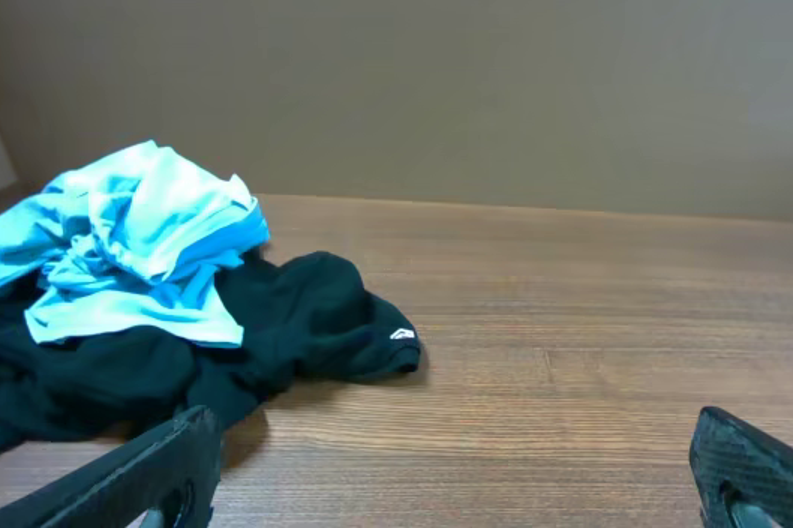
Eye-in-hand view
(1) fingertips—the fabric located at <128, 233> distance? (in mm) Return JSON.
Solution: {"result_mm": 337}
